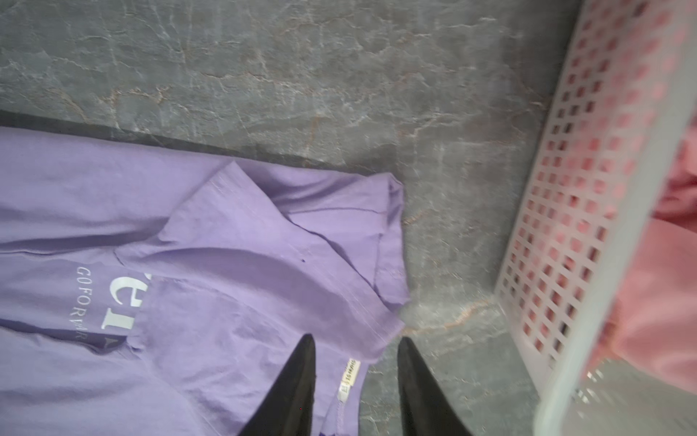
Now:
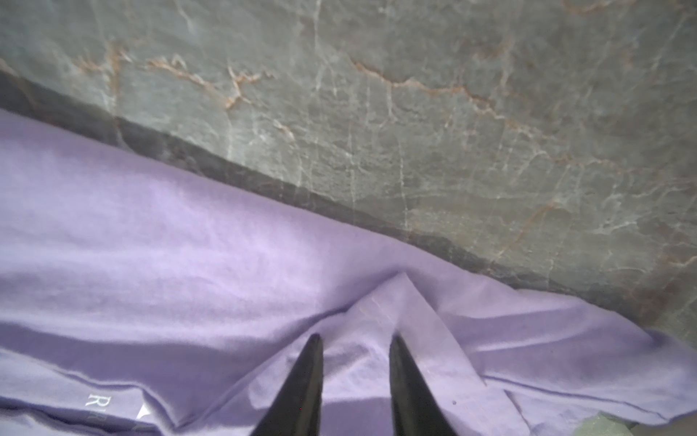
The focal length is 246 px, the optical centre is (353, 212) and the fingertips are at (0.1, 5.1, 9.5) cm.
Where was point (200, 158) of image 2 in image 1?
[150, 128]
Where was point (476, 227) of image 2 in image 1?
[287, 136]
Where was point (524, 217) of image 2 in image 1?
[308, 125]
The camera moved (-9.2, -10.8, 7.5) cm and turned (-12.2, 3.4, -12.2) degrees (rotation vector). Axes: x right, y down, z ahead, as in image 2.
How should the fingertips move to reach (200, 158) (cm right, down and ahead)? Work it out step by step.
Same point in image 1: (150, 128)
Lens distortion: small
Corrected for the turn = (150, 128) rotated by (12.2, -3.4, 12.2) degrees = (128, 4)
Disparity in y = 4 - 158 = -154 px
Pixels from centre = 4 - 212 = -208 px
Depth = (focal length · move down - pixels from centre · move ahead) / disparity = (246 · (-10.8) - (-208) · 7.5) / (-154) = (-2656.8 - (-1560)) / (-154) = -1096.8 / (-154) = 7.1 cm
Right of the camera ≈ -4.5 cm
Down from the camera ≈ -1.4 cm
From the fingertips = (right, down, depth) - fingertips = (-4.5, -1.4, 7.1) - (0.1, 5.1, 9.5) = (-4.6, -6.5, -2.4) cm
Is that point where the fingertips would close? no
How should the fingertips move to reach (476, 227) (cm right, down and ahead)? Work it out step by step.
Same point in image 1: (287, 136)
Lens distortion: small
Corrected for the turn = (287, 136) rotated by (12.2, -3.4, 12.2) degrees = (289, 56)
Disparity in x = 289 - 476 = -187 px
Pixels from centre = 289 - 353 = -64 px
Depth = (focal length · move right - pixels from centre · move ahead) / disparity = (246 · (-9.2) - (-64) · 7.5) / (-187) = (-2263.2 - (-480)) / (-187) = -1783.2 / (-187) = 9.5 cm
Right of the camera = (x - centre x) · depth / focal length = (476 - 353) · 9.5 / 246 = 4.8 cm
Down from the camera = (y - centre y) · depth / focal length = (227 - 212) · 9.5 / 246 = 0.6 cm
From the fingertips = (right, down, depth) - fingertips = (4.8, 0.6, 9.5) - (0.1, 5.1, 9.5) = (4.7, -4.5, 0.0) cm
Is that point where the fingertips would close? no
